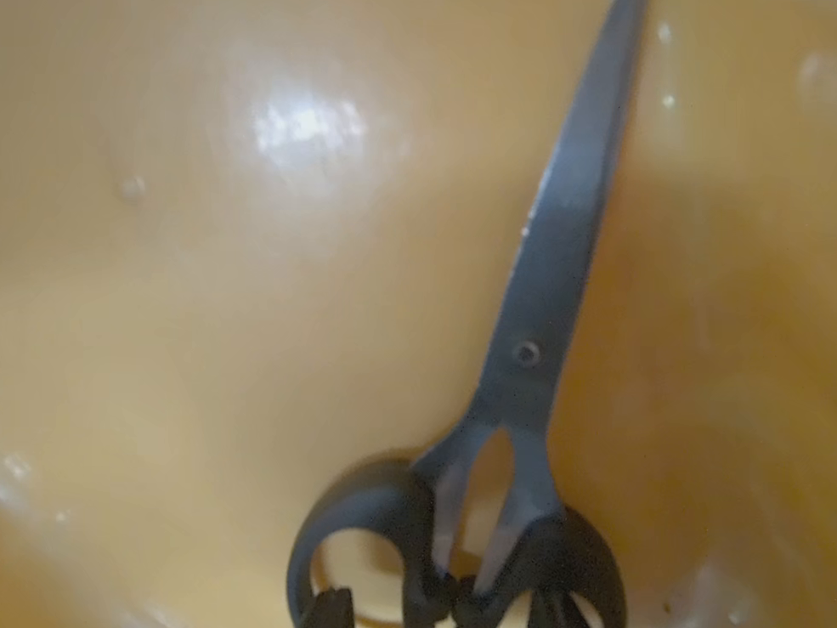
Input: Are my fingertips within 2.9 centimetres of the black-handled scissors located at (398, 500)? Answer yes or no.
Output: yes
